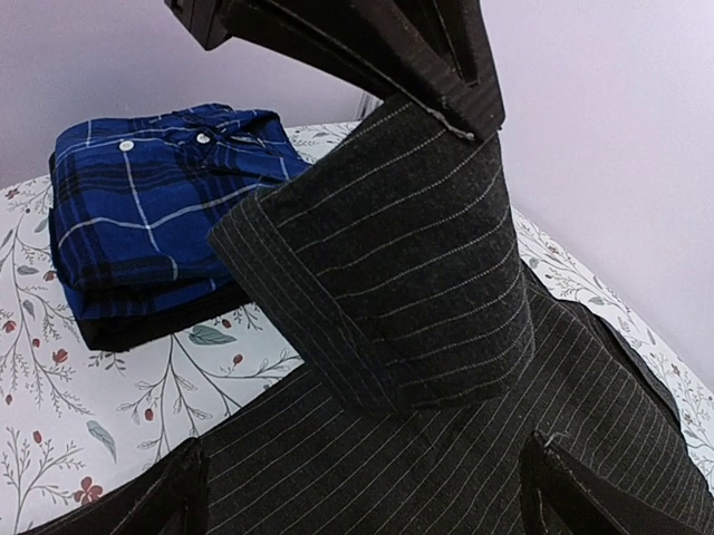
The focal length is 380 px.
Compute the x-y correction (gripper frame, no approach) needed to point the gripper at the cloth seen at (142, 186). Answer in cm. 16.3cm left, 3.5cm up.
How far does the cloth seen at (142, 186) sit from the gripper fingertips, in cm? 25.3cm.
